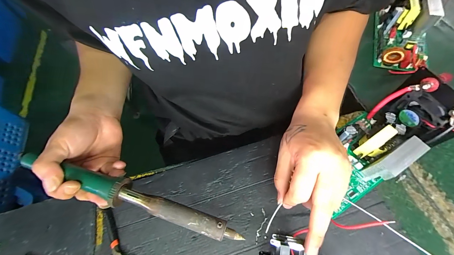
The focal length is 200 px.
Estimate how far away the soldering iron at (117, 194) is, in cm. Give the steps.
Opposite edges: (23, 166), (242, 236)
True size across the view: about 25.2 cm
Size in the image = sqrt((242 - 23)^2 + (236 - 166)^2) = 230 px
Distance = focal length * true size / size in the image = 200 * 25.2 / 230 = 21.9 cm
